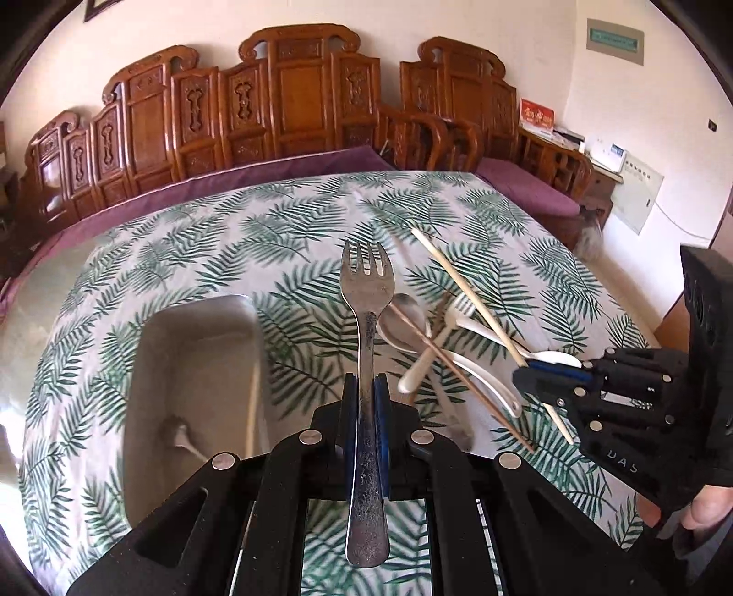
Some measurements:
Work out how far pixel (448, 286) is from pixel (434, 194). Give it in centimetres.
about 29 cm
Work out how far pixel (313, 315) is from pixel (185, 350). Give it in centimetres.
about 14 cm
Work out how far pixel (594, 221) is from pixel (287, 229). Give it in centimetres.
about 173 cm
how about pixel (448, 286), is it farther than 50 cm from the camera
nope
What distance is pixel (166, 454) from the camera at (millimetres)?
about 176 mm
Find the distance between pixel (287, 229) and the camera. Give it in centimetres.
about 41 cm
